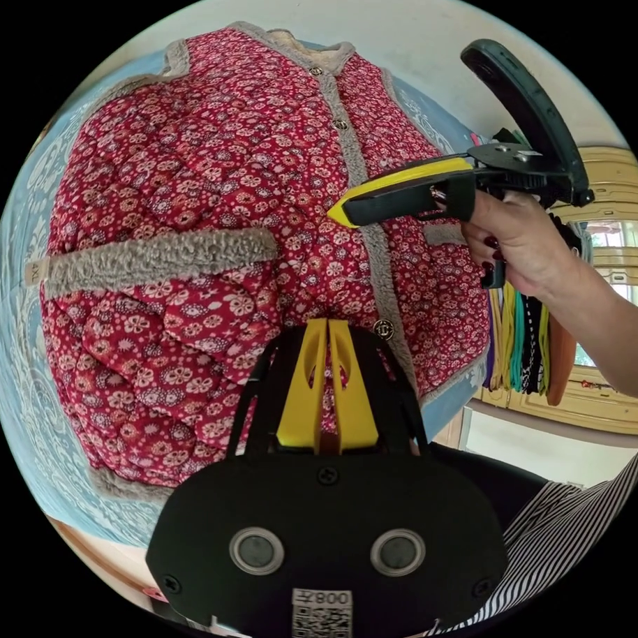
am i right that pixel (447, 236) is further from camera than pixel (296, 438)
yes
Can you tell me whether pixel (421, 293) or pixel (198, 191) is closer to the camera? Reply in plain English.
Of pixel (421, 293) and pixel (198, 191), nearest the camera position is pixel (198, 191).
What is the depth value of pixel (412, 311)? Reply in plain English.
From the viewpoint of this photo, pixel (412, 311) is 273 mm away.
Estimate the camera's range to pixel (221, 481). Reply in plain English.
The camera is separated from pixel (221, 481) by 42 mm.
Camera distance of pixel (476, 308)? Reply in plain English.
By my estimate, pixel (476, 308) is 291 mm from the camera.
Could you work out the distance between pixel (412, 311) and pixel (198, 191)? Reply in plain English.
The Euclidean distance from pixel (412, 311) to pixel (198, 191) measures 307 mm.
